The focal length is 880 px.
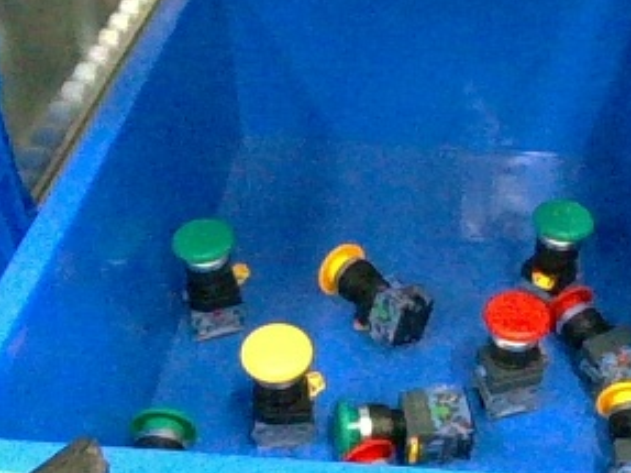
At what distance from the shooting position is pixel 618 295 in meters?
0.59

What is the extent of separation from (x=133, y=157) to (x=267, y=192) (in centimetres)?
21.8

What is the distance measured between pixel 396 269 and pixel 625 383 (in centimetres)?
19.0

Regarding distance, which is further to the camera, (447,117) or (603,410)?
(447,117)

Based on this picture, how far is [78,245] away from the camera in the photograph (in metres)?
0.42

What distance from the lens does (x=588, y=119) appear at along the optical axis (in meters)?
0.71

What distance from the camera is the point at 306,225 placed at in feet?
2.21

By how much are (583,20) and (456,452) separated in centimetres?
36.6

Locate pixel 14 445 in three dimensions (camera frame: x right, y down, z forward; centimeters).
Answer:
(-10.7, 7.5, 31.6)

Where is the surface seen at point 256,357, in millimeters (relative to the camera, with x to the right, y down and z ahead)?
(-32, 67, 487)

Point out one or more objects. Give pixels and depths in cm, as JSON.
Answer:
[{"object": "red button", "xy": [517, 320], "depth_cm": 50.7}, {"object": "yellow button", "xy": [275, 353], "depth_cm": 48.8}]

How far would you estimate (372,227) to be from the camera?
671mm

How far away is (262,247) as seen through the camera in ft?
2.15

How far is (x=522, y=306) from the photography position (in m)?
0.52

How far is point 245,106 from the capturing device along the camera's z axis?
0.74 metres

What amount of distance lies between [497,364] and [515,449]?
2.01 inches
